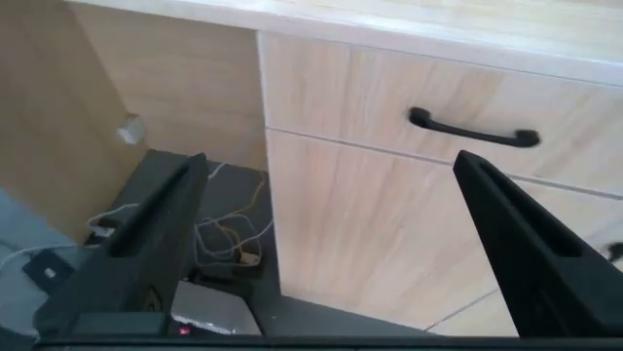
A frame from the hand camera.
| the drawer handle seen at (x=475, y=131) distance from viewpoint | 34.2 centimeters |
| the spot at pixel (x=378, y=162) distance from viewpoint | 42.9 centimeters |
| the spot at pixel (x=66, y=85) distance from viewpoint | 96.1 centimeters |
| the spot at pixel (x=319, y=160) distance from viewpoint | 45.1 centimeters |
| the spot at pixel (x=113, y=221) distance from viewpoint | 118.4 centimeters |
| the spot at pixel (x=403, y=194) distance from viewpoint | 48.6 centimeters |
